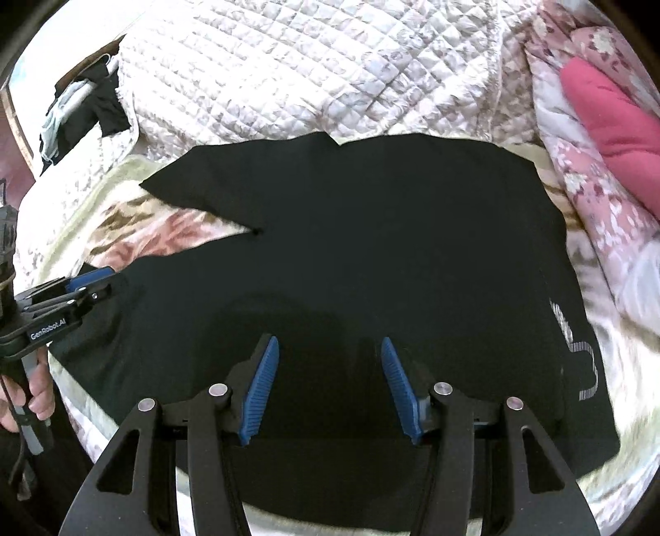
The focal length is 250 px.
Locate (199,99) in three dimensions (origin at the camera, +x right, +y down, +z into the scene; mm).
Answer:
(-260, -360, 371)

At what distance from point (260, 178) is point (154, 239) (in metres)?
0.165

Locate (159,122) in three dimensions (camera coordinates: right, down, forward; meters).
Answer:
(-0.379, -0.347, 0.398)

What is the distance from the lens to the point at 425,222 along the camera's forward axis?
0.647 ft

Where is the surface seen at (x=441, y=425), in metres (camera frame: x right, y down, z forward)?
(0.033, 0.043, 0.060)

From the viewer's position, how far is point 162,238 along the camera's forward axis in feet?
0.906

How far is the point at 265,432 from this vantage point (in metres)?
0.133

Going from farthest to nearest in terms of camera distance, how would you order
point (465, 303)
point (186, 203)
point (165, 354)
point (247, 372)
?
1. point (186, 203)
2. point (165, 354)
3. point (465, 303)
4. point (247, 372)

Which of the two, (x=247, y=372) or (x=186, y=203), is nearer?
(x=247, y=372)

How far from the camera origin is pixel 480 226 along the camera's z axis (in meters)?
0.180

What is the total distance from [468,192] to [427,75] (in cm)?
25.2

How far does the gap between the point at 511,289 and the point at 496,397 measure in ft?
0.236

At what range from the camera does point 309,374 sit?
15.0cm

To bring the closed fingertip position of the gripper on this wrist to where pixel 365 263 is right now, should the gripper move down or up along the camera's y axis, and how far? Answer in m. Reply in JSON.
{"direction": "up", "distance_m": 0.046}

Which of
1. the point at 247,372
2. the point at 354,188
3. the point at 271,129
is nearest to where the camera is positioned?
the point at 247,372

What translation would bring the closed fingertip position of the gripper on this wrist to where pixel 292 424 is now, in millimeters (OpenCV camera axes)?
(-23, 53, 5)

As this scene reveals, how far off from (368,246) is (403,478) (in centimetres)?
16.5

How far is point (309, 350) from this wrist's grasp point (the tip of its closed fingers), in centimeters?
3.4

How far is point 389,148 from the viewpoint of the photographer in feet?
0.904

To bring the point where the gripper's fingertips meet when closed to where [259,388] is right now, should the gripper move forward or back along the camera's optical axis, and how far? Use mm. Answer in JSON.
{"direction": "back", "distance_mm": 47}

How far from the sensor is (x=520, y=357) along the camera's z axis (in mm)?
114

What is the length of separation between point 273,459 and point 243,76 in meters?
0.540

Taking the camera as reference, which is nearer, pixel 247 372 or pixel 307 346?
pixel 247 372

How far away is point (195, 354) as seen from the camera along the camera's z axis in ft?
0.555

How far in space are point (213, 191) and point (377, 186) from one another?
207mm

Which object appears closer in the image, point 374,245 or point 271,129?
point 374,245

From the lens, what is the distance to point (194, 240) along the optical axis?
10.70 inches
